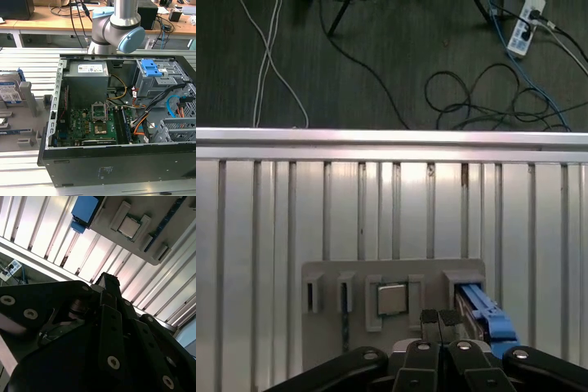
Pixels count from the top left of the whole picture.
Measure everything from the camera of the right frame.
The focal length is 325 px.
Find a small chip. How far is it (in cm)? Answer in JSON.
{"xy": [392, 300], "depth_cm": 35.6}
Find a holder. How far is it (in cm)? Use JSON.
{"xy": [330, 274], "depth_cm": 36.2}
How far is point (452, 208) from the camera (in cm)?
37.9
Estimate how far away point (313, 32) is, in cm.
121.9
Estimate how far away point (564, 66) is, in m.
1.259
